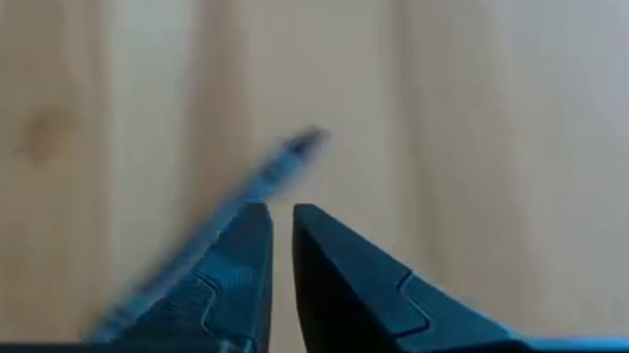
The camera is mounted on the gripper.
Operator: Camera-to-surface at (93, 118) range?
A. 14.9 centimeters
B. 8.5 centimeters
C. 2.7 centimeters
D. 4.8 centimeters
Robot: A
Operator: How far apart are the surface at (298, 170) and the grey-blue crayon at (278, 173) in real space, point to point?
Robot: 0.6 centimeters
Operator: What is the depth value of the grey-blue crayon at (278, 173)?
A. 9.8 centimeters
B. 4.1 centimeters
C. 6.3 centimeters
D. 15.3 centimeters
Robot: D
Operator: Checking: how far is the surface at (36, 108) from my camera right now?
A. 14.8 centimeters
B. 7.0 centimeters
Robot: A
